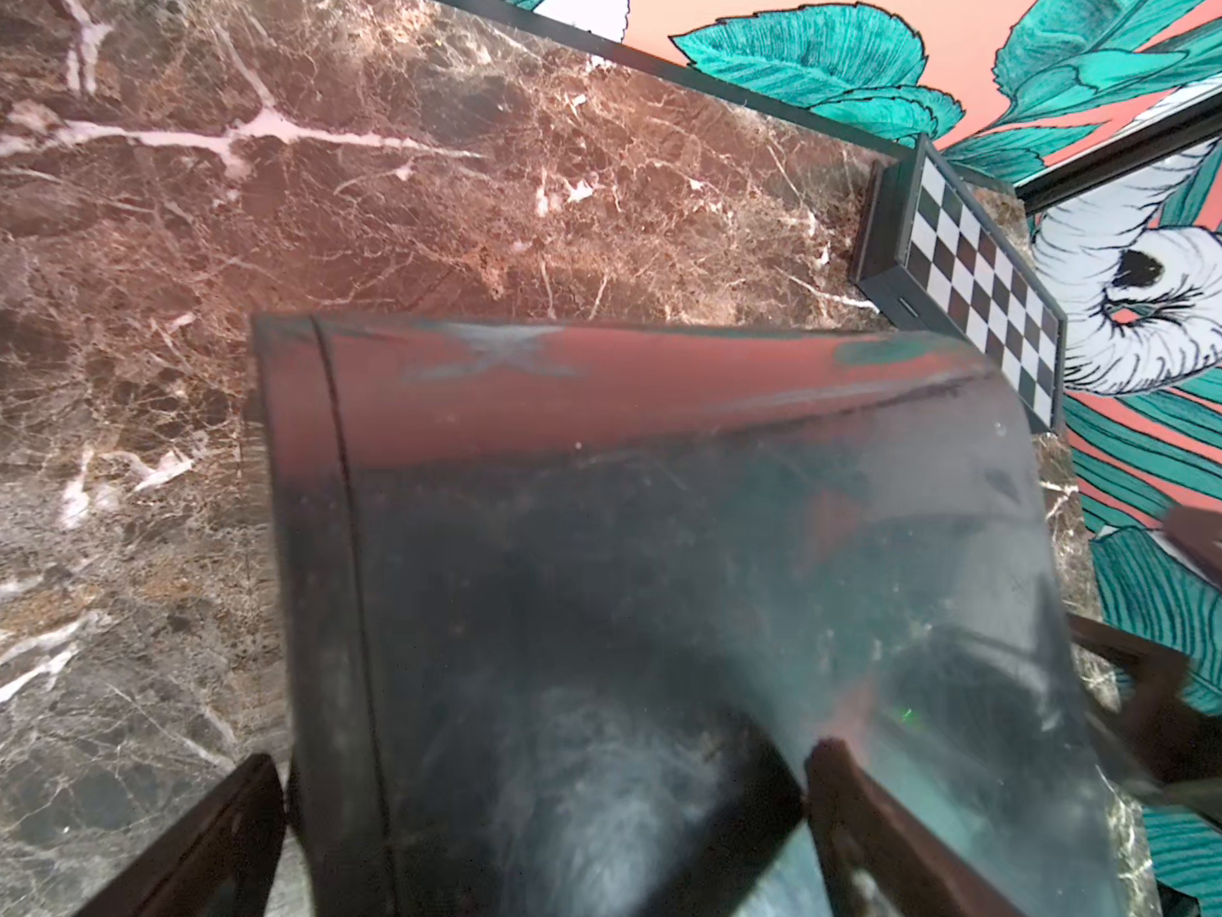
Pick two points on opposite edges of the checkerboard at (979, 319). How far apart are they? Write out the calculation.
True size ≈ 26.1 cm
Endpoints: (874, 188), (1059, 419)
Apparent size = sqrt((1059 - 874)^2 + (419 - 188)^2) = 296 px
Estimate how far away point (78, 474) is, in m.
0.205
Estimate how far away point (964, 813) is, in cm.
11.8
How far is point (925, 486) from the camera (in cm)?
13.1
